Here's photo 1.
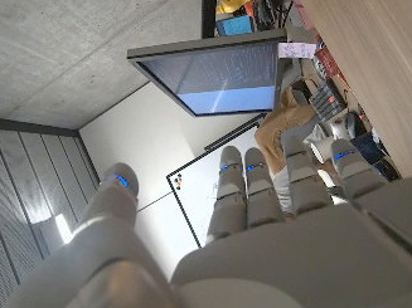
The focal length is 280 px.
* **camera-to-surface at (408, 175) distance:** 0.44 m
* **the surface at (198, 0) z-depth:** 1.78 m
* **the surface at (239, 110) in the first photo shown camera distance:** 1.19 m
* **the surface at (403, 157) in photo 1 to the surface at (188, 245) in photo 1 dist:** 2.08 m
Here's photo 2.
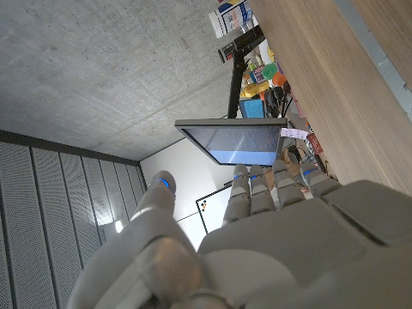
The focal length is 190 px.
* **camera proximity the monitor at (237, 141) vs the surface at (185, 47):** the monitor at (237, 141)
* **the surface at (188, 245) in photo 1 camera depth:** 2.33 m
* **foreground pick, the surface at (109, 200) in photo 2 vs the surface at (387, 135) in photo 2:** the surface at (387, 135) in photo 2
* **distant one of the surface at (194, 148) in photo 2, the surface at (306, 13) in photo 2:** the surface at (194, 148) in photo 2
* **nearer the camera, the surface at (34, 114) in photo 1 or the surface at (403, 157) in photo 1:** the surface at (403, 157) in photo 1
